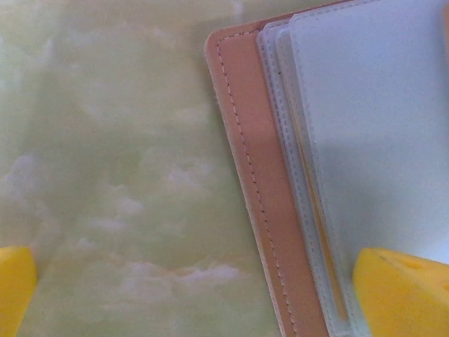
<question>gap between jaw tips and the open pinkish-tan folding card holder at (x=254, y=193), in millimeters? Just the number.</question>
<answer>24</answer>
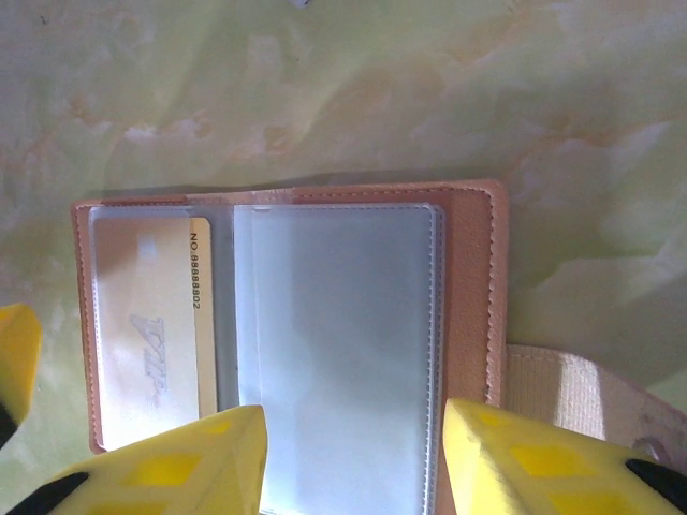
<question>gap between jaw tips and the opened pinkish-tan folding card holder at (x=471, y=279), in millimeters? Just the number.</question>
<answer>47</answer>
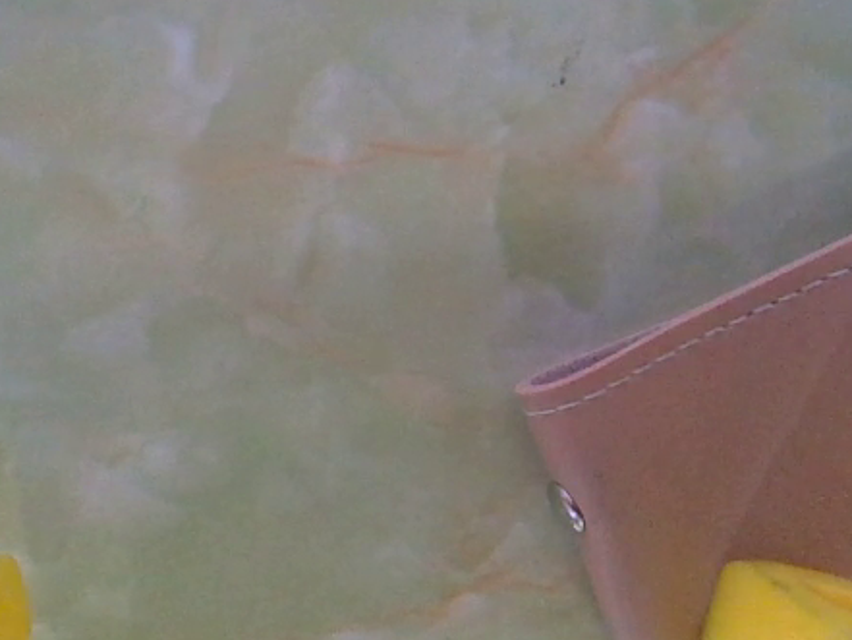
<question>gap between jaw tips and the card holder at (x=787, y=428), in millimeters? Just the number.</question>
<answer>52</answer>
